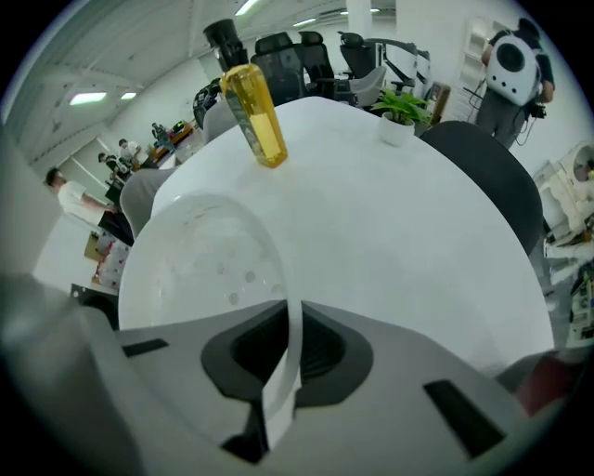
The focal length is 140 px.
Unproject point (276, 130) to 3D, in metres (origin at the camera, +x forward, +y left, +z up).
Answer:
(0.177, 0.029, 0.151)

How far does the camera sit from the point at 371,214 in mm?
149

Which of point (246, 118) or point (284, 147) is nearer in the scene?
point (246, 118)

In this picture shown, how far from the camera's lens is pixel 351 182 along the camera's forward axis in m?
0.174

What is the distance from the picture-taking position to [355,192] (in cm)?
16.6

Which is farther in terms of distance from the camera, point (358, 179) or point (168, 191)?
point (168, 191)

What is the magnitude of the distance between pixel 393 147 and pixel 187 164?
19.86 inches

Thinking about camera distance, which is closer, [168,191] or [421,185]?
[421,185]

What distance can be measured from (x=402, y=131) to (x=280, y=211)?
235mm

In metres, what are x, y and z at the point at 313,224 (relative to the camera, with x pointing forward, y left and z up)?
(0.159, -0.020, 0.011)

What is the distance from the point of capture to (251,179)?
21.8cm

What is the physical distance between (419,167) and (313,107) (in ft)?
1.038

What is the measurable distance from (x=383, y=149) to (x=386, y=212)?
13.1cm

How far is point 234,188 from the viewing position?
0.219 metres

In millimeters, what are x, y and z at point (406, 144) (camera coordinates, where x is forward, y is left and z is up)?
(186, -199, 159)

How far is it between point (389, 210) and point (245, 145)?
311mm

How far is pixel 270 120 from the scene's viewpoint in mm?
161

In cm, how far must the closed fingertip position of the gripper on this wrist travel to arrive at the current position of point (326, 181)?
15.4

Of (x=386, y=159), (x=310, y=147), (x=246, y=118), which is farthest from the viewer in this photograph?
(x=310, y=147)

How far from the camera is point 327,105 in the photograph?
297mm

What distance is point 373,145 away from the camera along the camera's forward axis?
0.197 meters

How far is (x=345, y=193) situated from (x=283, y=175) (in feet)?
0.324

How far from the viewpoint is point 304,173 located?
0.198 m

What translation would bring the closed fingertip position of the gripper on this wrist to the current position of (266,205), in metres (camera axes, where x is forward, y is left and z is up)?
(0.080, 0.032, 0.091)

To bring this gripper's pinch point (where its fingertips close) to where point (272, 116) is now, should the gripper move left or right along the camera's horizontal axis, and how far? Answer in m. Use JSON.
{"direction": "left", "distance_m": 0.025}

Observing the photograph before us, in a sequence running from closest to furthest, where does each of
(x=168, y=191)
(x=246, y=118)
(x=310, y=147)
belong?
(x=246, y=118) → (x=310, y=147) → (x=168, y=191)
